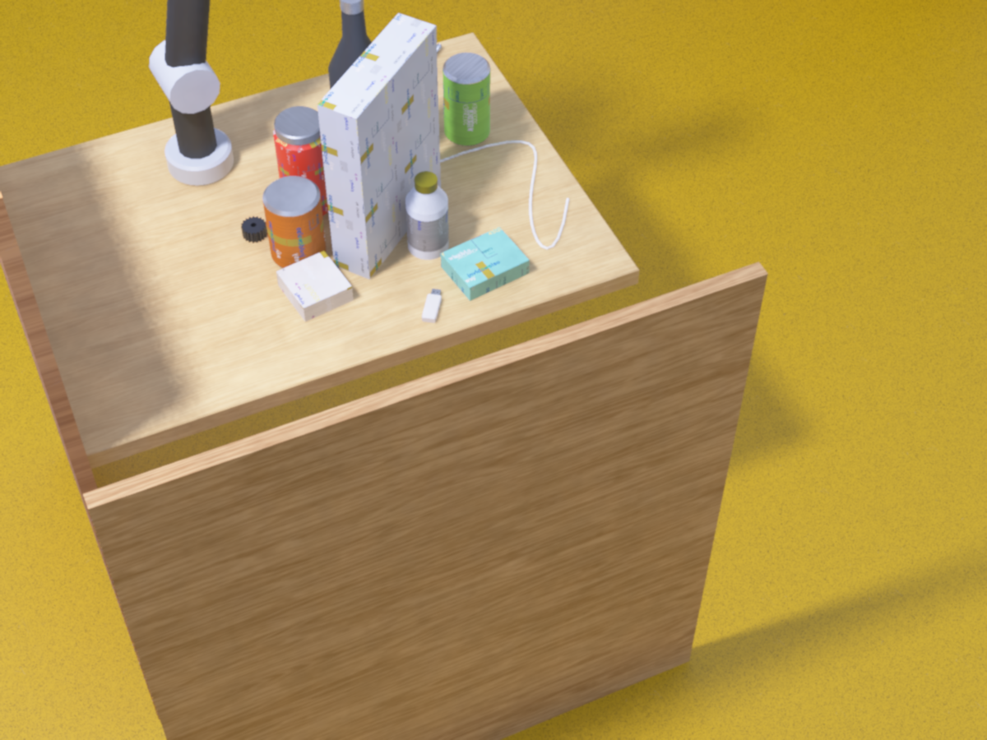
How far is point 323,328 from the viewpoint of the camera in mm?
2028

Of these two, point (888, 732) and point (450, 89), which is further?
point (888, 732)

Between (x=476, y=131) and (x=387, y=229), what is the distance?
0.243 m

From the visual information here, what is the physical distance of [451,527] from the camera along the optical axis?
187.8 centimetres

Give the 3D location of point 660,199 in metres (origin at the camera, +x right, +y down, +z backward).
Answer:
(0.328, -0.336, -3.106)

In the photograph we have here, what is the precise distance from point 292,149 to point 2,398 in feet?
3.307

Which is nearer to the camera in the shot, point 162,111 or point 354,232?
point 354,232

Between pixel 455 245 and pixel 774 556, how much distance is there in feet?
2.727

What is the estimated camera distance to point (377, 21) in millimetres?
3456

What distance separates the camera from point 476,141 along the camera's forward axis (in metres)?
2.241

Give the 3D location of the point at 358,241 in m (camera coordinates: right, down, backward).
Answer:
(-0.175, -0.166, -2.034)

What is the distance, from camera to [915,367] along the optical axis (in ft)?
9.299

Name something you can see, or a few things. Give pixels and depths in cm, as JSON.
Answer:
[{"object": "can", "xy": [466, 99], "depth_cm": 217.6}, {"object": "box", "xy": [314, 286], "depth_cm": 203.6}]

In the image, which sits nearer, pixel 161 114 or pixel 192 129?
pixel 192 129

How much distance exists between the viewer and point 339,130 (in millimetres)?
1896

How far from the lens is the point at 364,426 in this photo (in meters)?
1.660

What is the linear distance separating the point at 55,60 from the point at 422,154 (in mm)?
1576

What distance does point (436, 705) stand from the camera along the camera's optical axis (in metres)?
2.196
